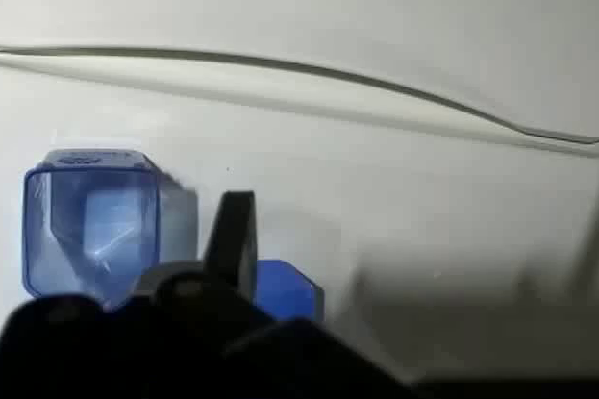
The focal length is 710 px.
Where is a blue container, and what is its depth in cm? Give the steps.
Location: (90, 187)
Endpoints: (23, 226), (159, 229)
Size in the image = √((159 - 23)² + (229 - 226)²) = 136 px
Actual size ≈ 7.6 cm
Depth = focal length × actual size / size in the image = 710 × 7.6 / 136 = 39.7 cm
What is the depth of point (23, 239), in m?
0.392
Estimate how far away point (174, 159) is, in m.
0.434
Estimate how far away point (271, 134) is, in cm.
44.9
